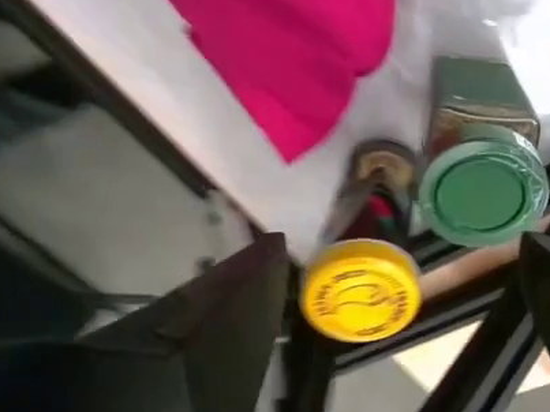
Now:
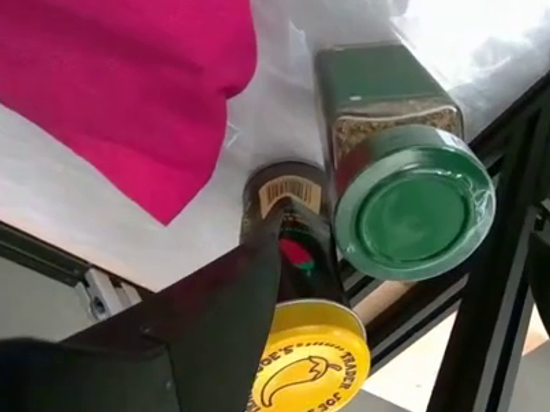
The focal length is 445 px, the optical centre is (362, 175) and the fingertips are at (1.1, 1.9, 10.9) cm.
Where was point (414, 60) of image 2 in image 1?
[514, 78]
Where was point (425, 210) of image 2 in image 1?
[490, 190]
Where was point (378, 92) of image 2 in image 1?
[477, 96]
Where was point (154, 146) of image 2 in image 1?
[296, 99]
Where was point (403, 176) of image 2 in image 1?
[479, 159]
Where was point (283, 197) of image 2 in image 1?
[380, 166]
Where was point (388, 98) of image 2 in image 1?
[484, 103]
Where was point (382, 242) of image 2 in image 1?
[451, 207]
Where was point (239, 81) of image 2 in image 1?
[372, 65]
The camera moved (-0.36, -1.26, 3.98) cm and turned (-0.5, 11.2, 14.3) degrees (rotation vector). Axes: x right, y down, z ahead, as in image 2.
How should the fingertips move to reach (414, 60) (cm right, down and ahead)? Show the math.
In image 1: (514, 78)
Lens distortion: small, but the point shifts too little to triangulate reliably
Depth ~ 17.2 cm
Right of the camera = (x - centre x) * depth / focal length = (414 - 362) * 17.2 / 445 = 2.0 cm
Down from the camera = (y - centre y) * depth / focal length = (60 - 175) * 17.2 / 445 = -4.4 cm
Offset = (right, down, depth) - fingertips = (2.0, -4.4, 17.2) - (1.1, 1.9, 10.9) = (0.9, -6.3, 6.3) cm
Is that point where the fingertips would close? no
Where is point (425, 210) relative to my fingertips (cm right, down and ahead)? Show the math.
In image 1: (490, 190)
Lens distortion: small
With the camera's turn undone = (490, 190) rotated by (0.5, -11.2, -14.3) degrees = (400, 165)
Disparity in y = 165 - 210 = -45 px
Pixels from centre = 165 - 175 = -10 px
Depth = (focal length * move down - pixels from centre * move ahead) / disparity = (445 * (-1.26) - (-10) * 3.98) / (-45) = (-560.7 - (-39.8)) / (-45) = -520.9 / (-45) = 11.6 cm
Right of the camera = (x - centre x) * depth / focal length = (425 - 362) * 11.6 / 445 = 1.6 cm
Down from the camera = (y - centre y) * depth / focal length = (210 - 175) * 11.6 / 445 = 0.9 cm
Offset = (right, down, depth) - fingertips = (1.6, 0.9, 11.6) - (1.1, 1.9, 10.9) = (0.5, -1.0, 0.7) cm
Is that point where the fingertips would close? maybe
